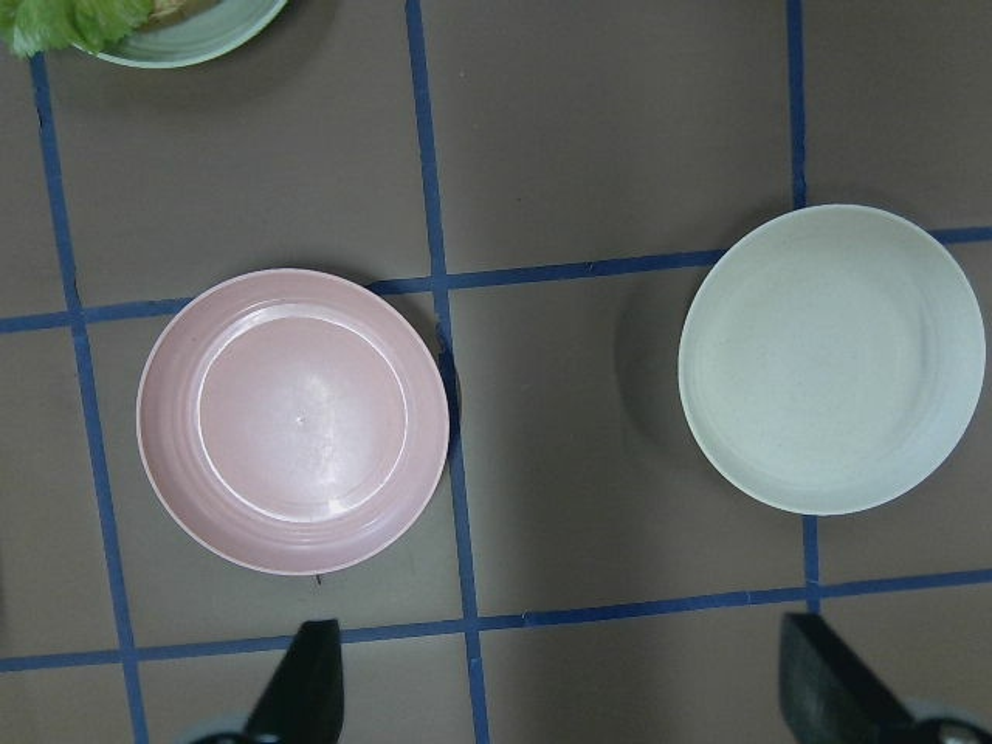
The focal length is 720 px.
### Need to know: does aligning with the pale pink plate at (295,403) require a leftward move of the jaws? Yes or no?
yes

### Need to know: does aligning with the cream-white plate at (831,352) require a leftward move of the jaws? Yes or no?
no

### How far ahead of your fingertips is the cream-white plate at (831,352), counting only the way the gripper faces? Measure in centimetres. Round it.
The cream-white plate at (831,352): 33 cm.

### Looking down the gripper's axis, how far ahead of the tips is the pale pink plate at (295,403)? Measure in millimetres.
Around 330 mm forward.

